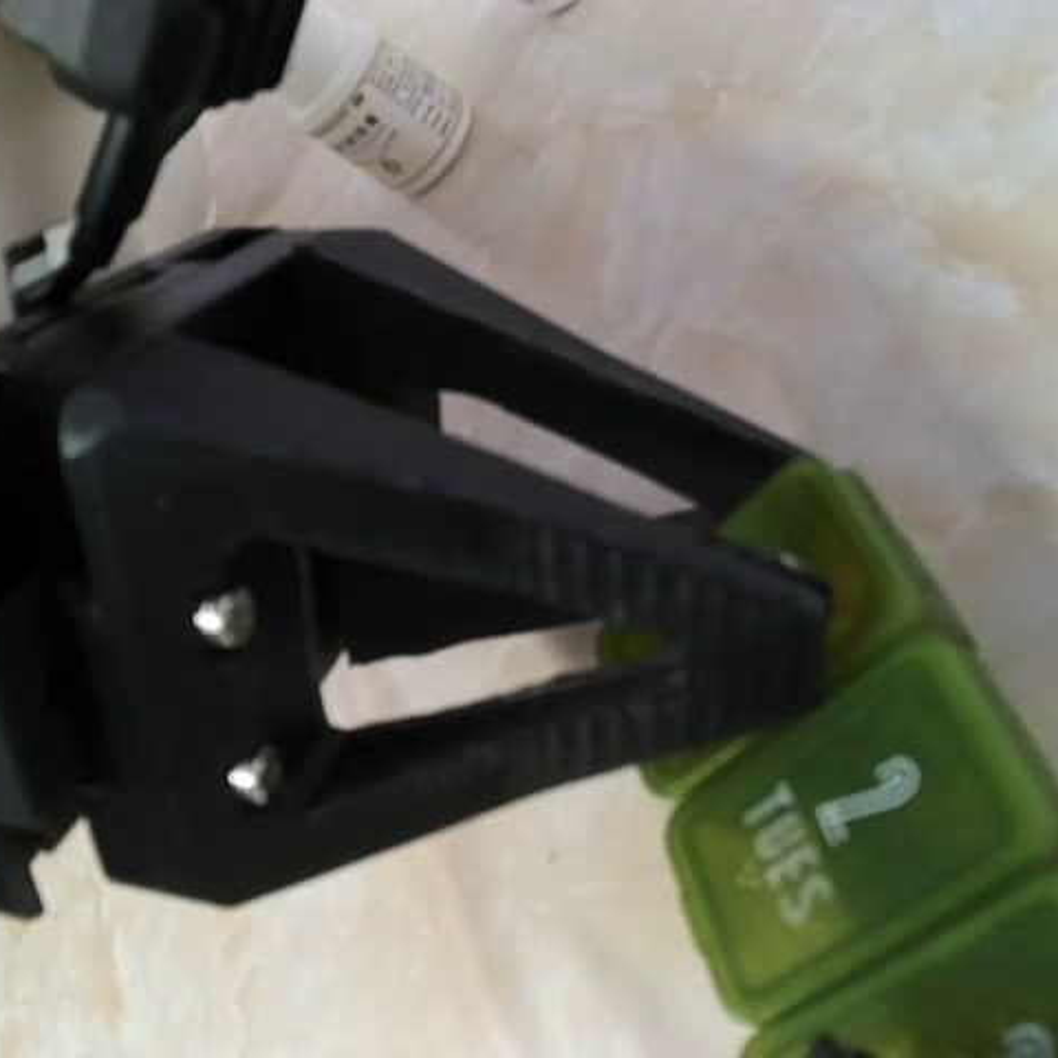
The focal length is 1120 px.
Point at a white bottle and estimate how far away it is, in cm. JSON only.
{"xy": [384, 109], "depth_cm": 28.2}
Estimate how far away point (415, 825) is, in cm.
12.7
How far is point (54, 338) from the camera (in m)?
0.125
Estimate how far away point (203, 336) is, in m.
0.132
